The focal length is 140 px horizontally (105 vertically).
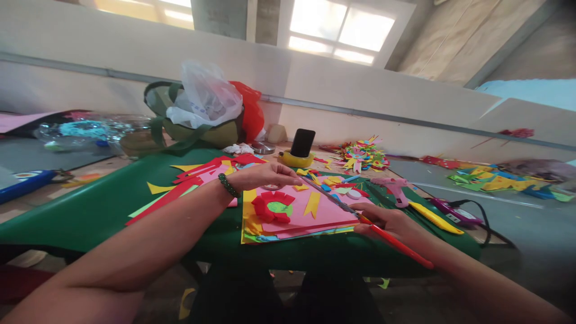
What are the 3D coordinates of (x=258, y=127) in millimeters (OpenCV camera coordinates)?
(-116, -205, 595)

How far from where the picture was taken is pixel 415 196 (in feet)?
1.564

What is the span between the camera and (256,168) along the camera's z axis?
23.7cm

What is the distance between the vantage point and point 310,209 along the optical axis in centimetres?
32.1

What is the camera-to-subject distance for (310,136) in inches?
21.33

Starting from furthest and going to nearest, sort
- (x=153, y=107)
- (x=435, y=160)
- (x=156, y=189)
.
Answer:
(x=435, y=160) → (x=153, y=107) → (x=156, y=189)

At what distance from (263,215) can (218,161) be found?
0.933 ft

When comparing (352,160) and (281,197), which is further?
(352,160)

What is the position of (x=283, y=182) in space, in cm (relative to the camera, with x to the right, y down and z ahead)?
(-0.3, 4.3, 24.0)

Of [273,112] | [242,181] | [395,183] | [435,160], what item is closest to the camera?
[242,181]

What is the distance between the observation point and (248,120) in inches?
22.56

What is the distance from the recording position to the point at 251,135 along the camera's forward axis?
2.132 ft

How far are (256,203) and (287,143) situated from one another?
525mm

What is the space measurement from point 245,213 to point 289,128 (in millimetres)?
613

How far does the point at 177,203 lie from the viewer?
0.623 ft

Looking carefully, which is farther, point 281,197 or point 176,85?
point 176,85

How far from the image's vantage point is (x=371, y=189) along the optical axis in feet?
1.513

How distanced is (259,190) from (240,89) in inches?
15.08

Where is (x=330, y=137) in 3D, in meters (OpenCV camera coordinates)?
(0.252, -0.195, 0.775)

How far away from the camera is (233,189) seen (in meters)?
0.222

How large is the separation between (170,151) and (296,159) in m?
0.388

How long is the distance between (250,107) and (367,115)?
0.545 m

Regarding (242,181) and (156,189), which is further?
(156,189)
